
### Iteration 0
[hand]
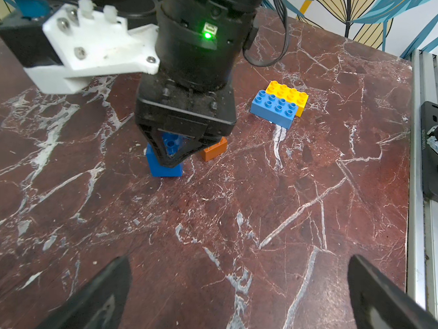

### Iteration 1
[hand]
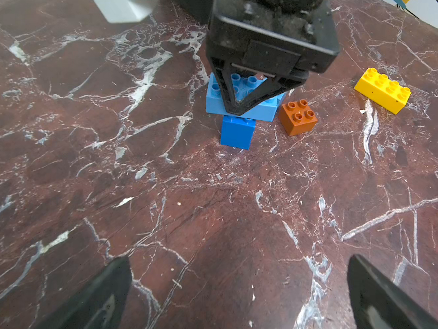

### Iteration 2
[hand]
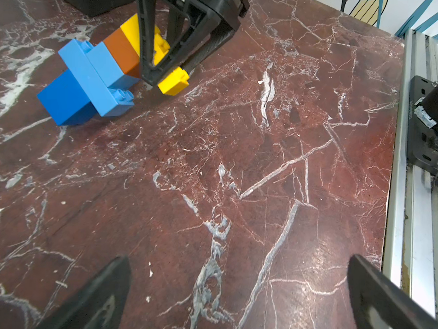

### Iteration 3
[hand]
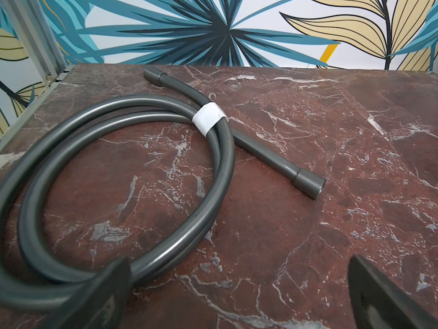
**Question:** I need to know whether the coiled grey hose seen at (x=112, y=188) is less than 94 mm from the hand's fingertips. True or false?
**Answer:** false

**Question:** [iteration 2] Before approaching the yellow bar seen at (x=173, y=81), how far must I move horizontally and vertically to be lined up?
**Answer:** The move is 59 mm to the left and 38 mm up.

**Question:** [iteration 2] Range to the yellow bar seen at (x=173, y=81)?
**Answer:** 204 mm or so.

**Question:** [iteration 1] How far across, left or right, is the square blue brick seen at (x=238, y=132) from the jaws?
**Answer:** I'd say 1 mm to the right.

